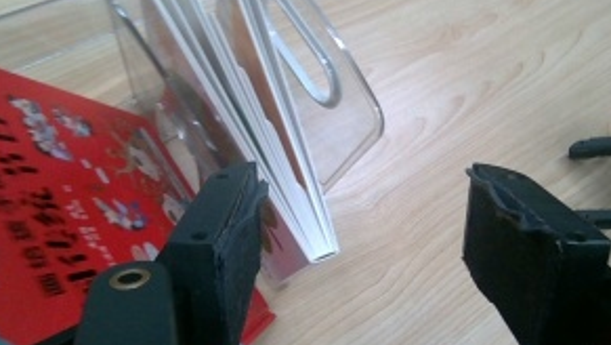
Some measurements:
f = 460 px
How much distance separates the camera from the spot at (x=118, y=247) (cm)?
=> 21.2 centimeters.
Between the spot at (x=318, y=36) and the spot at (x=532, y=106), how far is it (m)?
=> 0.290 meters.
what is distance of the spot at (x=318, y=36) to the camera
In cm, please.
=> 24.6 centimeters.
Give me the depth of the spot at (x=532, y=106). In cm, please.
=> 44.1 centimeters.
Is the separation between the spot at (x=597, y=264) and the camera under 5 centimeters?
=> No.
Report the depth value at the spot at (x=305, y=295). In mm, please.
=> 337 millimeters.
